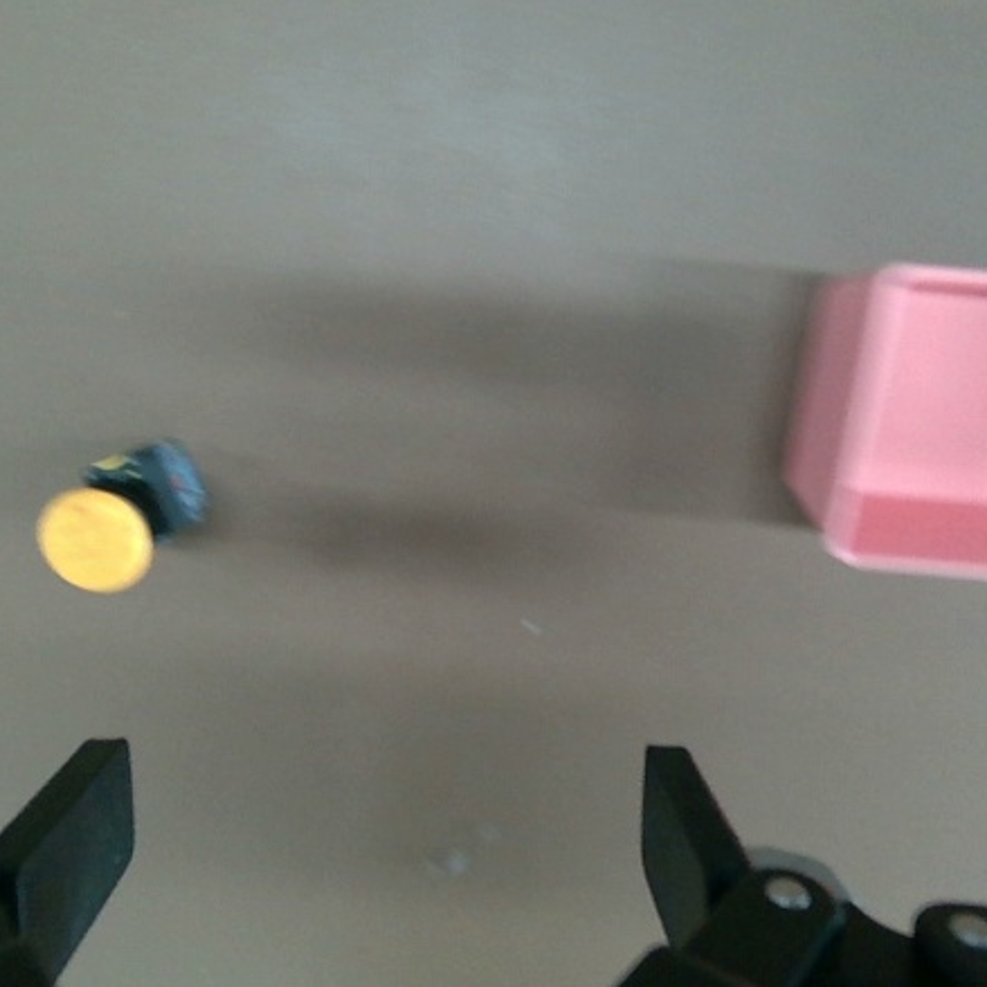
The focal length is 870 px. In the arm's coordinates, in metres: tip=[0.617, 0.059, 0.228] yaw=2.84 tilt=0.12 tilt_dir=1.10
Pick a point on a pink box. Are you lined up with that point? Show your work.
Pink box: pixel (979, 426)
Going straight down, the gripper lands at: (432, 468)
Offset right in the picture ≈ 0.241 m
Offset up in the picture ≈ 0.016 m
Picture right, in the arm's axes = (cos(yaw), sin(yaw)) = (cos(2.84), sin(2.84)) = (-0.955, 0.297)
Picture up, in the arm's axes = (-sin(yaw), cos(yaw)) = (-0.297, -0.955)
Move = offset right × picture right + offset up × picture up = 0.241 × (-0.955, 0.297) + 0.016 × (-0.297, -0.955) = (-0.235, 0.056) m
Target = tip + move = (0.617, 0.059) + (-0.235, 0.056) = (0.382, 0.115) m
Length of the move = √((-0.235)² + 0.056²) = 0.242 m
Lined up (within 0.02 m)? 0.242 ≥ 0.02, so no
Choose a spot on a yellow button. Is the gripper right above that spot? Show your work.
Yellow button: pixel (95, 538)
Going straight down, the gripper lands at: (432, 468)
Offset right in the picture ≈ -0.118 m
Offset up in the picture ≈ -0.004 m
Picture right, in the arm's axes = (cos(yaw), sin(yaw)) = (cos(2.84), sin(2.84)) = (-0.955, 0.297)
Picture up, in the arm's axes = (-sin(yaw), cos(yaw)) = (-0.297, -0.955)
Move = offset right × picture right + offset up × picture up = -0.118 × (-0.955, 0.297) + (-0.004) × (-0.297, -0.955) = (0.114, -0.031) m
Target = tip + move = (0.617, 0.059) + (0.114, -0.031) = (0.731, 0.028) m
Length of the move = √(0.114² + (-0.031)²) = 0.118 m
Lined up (within 0.02 m)? 0.118 ≥ 0.02, so no
